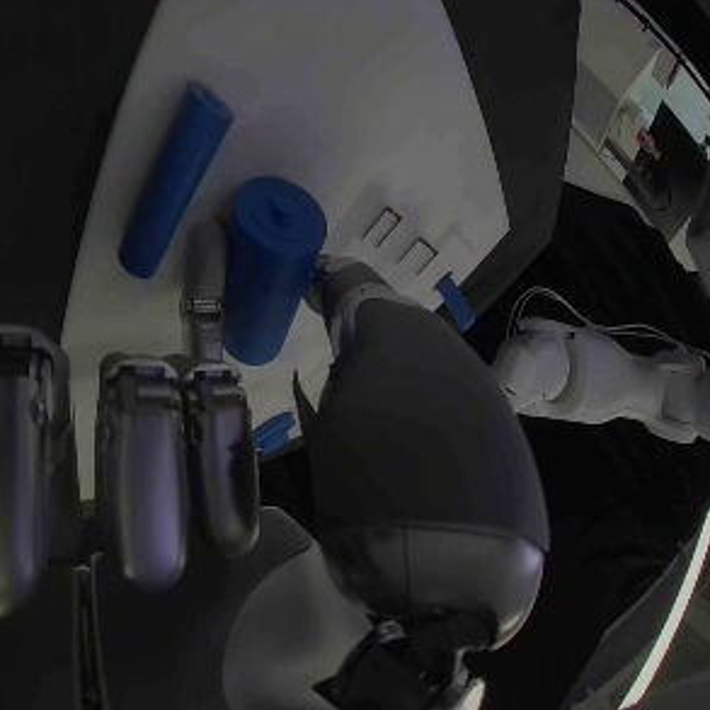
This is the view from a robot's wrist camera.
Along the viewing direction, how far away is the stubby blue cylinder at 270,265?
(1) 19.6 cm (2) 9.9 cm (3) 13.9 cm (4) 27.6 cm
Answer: 2
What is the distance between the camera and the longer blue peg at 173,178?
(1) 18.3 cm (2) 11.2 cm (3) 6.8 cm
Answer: 3
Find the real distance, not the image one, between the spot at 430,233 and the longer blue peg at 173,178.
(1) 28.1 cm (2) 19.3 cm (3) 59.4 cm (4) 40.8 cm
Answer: 2
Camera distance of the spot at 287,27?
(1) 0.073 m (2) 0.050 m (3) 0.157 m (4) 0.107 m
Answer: 1
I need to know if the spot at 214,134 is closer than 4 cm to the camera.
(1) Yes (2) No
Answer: 2
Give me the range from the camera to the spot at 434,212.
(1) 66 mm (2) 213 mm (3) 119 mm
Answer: 2
